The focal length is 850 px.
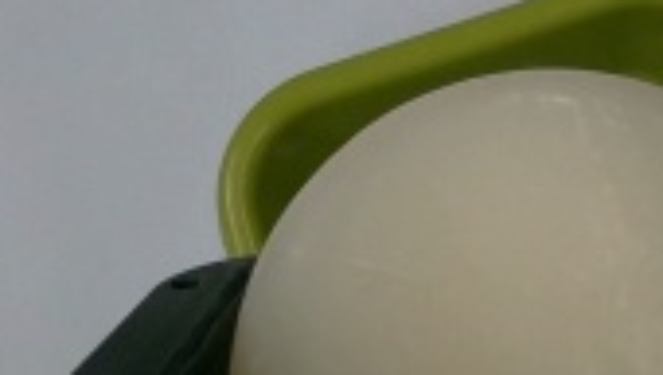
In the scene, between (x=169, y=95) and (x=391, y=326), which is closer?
(x=391, y=326)

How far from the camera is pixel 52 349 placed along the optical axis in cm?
18.0

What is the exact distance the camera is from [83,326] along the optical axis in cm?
18.0

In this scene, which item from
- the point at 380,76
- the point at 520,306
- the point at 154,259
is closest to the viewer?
the point at 520,306

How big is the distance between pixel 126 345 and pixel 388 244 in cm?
2.6

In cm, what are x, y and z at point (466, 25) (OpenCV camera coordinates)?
(2.3, -2.7, 14.1)

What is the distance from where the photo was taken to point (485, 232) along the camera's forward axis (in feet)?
0.24

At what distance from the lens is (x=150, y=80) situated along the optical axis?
0.19m

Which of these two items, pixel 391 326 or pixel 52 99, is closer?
pixel 391 326

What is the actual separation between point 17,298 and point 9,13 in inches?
2.62

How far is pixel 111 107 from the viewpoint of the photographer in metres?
0.20

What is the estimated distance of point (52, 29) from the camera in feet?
0.67

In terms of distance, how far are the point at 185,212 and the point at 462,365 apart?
0.12 metres

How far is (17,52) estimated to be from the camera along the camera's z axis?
0.20 meters

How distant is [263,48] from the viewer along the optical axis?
0.626 ft

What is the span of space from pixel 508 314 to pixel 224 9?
139 millimetres

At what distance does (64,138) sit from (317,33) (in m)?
0.06

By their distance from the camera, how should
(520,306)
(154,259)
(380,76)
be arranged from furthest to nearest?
(154,259) → (380,76) → (520,306)

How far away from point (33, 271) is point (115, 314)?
0.070 feet

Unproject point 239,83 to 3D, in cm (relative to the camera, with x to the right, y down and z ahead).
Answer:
(-1.9, -2.2, 18.9)

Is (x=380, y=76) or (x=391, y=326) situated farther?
(x=380, y=76)

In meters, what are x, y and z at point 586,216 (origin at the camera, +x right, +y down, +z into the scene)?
(0.022, 0.003, 0.072)

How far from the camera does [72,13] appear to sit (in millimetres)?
204
